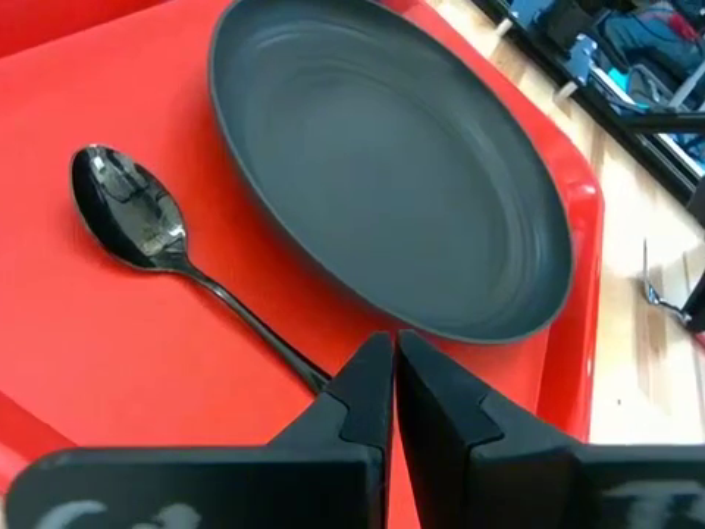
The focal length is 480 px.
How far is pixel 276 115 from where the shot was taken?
0.849 feet

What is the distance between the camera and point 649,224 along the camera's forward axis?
501mm

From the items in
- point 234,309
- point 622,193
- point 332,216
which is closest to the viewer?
point 234,309

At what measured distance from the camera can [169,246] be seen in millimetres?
182

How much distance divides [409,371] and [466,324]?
0.18 m

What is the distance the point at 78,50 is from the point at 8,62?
0.03 m

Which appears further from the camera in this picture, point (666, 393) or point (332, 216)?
point (666, 393)

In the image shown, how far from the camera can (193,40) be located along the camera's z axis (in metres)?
0.26

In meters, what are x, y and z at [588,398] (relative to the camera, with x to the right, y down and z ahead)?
(0.133, 0.076, 0.268)

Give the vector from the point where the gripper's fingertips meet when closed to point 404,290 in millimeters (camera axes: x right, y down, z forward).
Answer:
(18, -7, 138)

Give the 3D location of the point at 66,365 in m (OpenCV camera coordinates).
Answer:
(-0.095, 0.033, 0.156)

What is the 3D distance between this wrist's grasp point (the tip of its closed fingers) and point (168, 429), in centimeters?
9.7

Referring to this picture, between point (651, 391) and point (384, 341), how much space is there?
0.34 metres

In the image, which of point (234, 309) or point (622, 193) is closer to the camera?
point (234, 309)

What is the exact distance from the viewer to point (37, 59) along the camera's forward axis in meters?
0.20

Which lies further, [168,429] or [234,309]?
[234,309]

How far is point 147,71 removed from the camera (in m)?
0.23

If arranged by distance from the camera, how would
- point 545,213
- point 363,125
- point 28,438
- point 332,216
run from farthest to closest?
point 545,213 > point 363,125 > point 332,216 > point 28,438

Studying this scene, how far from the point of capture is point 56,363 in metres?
0.15

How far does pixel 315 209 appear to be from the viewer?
24.2 centimetres

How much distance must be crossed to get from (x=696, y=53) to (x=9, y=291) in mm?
2801

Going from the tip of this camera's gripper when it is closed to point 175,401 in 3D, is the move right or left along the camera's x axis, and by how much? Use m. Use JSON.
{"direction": "left", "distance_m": 0.072}

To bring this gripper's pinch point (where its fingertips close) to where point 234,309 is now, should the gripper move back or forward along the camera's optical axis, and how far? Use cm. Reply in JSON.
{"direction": "forward", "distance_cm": 8.4}

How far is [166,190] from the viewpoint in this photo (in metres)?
0.19

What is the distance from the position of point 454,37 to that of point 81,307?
14.79 inches

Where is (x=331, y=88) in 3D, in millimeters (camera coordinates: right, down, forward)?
(-13, -109, 297)

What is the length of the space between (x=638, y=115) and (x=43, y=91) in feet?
1.96
